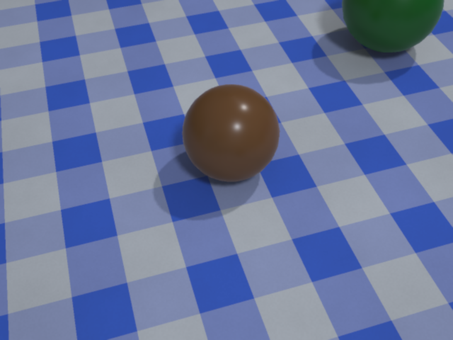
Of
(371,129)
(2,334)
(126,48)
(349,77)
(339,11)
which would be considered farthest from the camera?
(339,11)

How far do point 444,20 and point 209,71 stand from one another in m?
0.142

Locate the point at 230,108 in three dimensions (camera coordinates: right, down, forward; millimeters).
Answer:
(1, -23, 208)

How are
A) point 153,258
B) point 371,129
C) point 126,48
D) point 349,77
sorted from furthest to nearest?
point 126,48 > point 349,77 > point 371,129 > point 153,258

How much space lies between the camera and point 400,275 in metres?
0.202

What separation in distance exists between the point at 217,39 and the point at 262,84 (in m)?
0.047

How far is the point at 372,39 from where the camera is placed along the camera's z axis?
0.277 m

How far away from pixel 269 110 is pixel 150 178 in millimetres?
60

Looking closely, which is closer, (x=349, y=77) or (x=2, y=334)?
(x=2, y=334)

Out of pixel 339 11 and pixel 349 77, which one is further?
pixel 339 11

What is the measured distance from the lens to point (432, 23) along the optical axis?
0.271m

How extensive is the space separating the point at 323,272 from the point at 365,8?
0.137 meters

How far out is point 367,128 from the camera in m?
0.257

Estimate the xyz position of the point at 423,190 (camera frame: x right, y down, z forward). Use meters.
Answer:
(0.082, 0.008, 0.230)

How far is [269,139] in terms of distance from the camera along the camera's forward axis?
214 mm

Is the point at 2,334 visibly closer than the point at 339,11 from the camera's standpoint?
Yes

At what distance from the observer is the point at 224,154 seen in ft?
0.686

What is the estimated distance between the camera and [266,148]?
0.214 m

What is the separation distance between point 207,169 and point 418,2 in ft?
0.438

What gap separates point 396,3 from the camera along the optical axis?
0.261 meters

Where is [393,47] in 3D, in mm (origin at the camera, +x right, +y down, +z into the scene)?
(84, -62, 279)

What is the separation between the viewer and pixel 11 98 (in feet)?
0.904

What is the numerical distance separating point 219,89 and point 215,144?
23 mm
